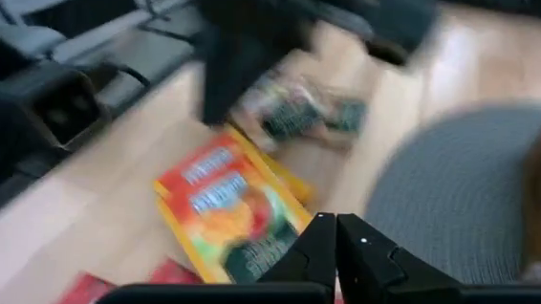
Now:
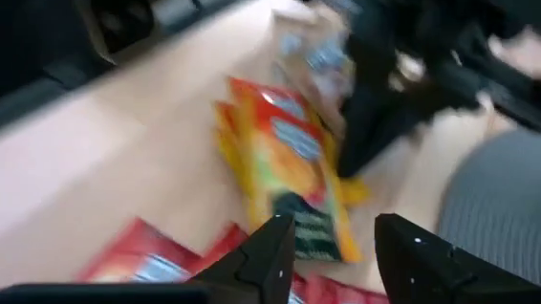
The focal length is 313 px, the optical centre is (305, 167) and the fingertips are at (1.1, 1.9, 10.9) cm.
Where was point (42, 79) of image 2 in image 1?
[13, 175]
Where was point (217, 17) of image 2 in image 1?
[161, 88]
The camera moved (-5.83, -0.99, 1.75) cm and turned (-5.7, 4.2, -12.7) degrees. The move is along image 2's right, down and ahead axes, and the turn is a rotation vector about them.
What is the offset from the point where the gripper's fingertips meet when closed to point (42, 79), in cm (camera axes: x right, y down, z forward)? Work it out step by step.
Same point in image 1: (13, 175)
Lens distortion: small
Without the rotation = (13, 175) rotated by (5.7, -4.2, 12.7) degrees = (-28, 70)
Disparity in x = -28 - 42 = -70 px
Pixels from centre = -28 - 305 = -333 px
Depth = (focal length · move right - pixels from centre · move ahead) / disparity = (313 · (-5.83) - (-333) · 1.75) / (-70) = (-1824.79 - (-582.75)) / (-70) = -1242.04 / (-70) = 17.7 cm
Right of the camera ≈ -15.1 cm
Down from the camera ≈ -5.0 cm
From the fingertips = (right, down, depth) - fingertips = (-15.1, -5.0, 17.7) - (1.1, 1.9, 10.9) = (-16.2, -6.9, 6.8) cm
Between the fingers? no
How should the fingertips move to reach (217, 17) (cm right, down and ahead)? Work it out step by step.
Same point in image 1: (161, 88)
Lens distortion: small
Without the rotation = (161, 88) rotated by (5.7, -4.2, 12.7) degrees = (153, 16)
Disparity in x = 153 - 217 = -64 px
Pixels from centre = 153 - 305 = -152 px
Depth = (focal length · move right - pixels from centre · move ahead) / disparity = (313 · (-5.83) - (-152) · 1.75) / (-64) = (-1824.79 - (-266)) / (-64) = -1558.79 / (-64) = 24.4 cm
Right of the camera = (x - centre x) · depth / focal length = (217 - 305) · 24.4 / 313 = -6.9 cm
Down from the camera = (y - centre y) · depth / focal length = (17 - 167) · 24.4 / 313 = -11.7 cm
From the fingertips = (right, down, depth) - fingertips = (-6.9, -11.7, 24.4) - (1.1, 1.9, 10.9) = (-8.0, -13.6, 13.5) cm
Between the fingers? no
